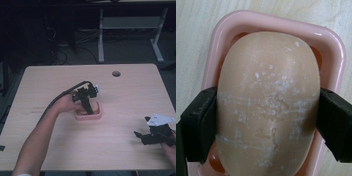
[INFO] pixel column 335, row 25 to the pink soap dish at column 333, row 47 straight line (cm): 3.6
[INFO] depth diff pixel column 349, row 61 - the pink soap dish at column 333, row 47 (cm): 2.8
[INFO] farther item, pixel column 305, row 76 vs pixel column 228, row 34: pixel column 228, row 34
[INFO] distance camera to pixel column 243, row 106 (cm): 7.4
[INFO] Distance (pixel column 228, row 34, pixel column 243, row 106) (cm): 5.7
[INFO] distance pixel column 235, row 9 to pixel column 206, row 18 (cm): 2.4
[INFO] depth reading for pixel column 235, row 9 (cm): 12.4
